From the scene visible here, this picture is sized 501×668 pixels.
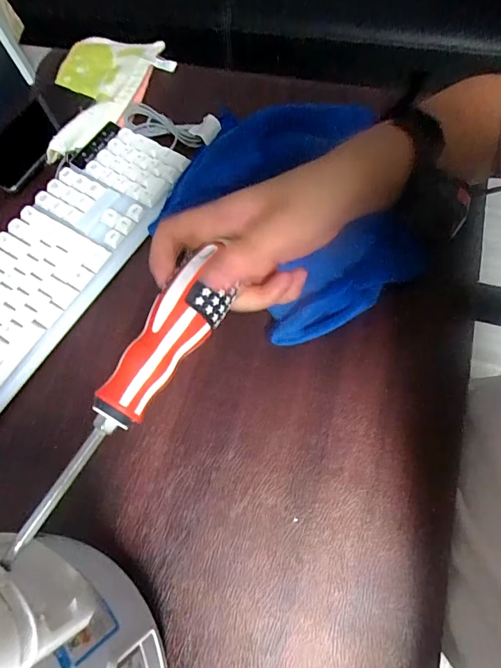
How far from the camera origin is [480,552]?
10.43 inches

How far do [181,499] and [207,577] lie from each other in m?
0.060

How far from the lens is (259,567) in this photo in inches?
12.07

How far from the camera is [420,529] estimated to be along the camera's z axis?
0.310 meters

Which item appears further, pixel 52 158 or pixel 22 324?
pixel 52 158

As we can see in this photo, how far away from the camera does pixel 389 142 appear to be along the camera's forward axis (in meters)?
0.254

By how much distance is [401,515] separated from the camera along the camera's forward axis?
31.2 centimetres

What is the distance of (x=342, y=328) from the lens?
361 mm

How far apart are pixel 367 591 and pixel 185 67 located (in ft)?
2.060

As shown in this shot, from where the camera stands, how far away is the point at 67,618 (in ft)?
0.591

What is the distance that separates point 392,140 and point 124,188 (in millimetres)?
291

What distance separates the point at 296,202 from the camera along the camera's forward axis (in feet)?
0.706

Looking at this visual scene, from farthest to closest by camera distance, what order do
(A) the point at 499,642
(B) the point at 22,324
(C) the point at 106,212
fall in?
(C) the point at 106,212, (B) the point at 22,324, (A) the point at 499,642

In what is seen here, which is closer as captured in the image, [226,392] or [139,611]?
[139,611]

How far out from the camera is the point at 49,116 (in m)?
0.592

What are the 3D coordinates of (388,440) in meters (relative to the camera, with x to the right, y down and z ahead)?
(0.116, 0.089, 0.335)

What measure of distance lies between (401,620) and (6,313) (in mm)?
424

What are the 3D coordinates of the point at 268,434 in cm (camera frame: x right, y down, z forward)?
(1.6, 8.7, 34.5)

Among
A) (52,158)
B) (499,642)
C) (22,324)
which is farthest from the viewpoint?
(52,158)

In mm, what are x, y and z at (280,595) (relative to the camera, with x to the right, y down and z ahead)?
(23, 195, 298)

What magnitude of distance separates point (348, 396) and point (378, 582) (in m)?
0.140

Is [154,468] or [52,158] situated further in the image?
[52,158]

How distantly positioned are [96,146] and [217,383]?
1.017 feet
